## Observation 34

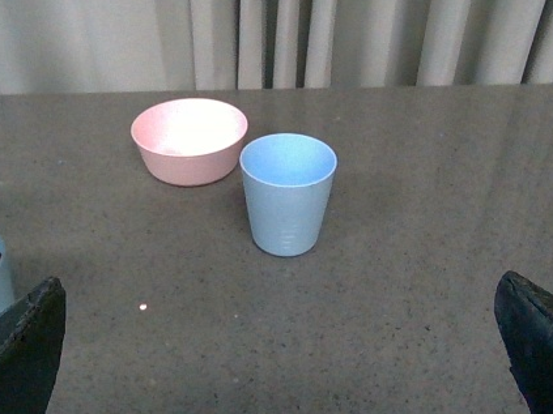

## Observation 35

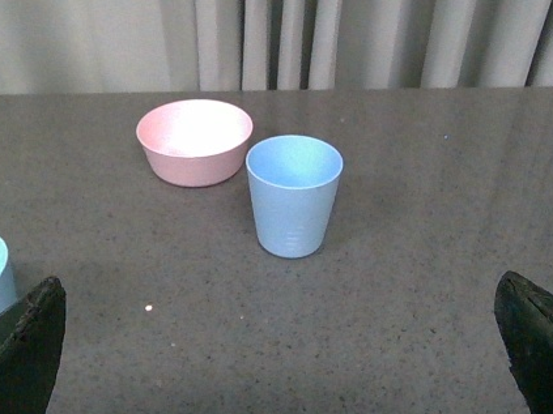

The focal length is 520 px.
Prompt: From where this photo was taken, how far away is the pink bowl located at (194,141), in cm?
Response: 58.7

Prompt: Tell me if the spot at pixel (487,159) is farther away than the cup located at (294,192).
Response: yep

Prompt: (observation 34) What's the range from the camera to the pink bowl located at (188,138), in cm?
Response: 58.7

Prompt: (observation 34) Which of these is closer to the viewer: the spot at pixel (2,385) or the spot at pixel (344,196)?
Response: spot at pixel (2,385)

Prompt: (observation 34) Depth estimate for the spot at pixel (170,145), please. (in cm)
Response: 57.9

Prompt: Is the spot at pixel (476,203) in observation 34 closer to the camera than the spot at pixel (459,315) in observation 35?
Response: nope

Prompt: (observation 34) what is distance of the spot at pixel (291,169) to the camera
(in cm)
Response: 45.7

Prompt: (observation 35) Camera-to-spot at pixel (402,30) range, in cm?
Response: 69.0

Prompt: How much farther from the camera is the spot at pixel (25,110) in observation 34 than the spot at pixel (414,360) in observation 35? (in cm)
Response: 28.3

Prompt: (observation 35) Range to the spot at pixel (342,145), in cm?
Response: 60.1

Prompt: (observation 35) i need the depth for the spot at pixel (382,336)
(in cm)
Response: 38.5

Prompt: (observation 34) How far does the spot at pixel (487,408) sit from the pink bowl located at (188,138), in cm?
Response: 39.3

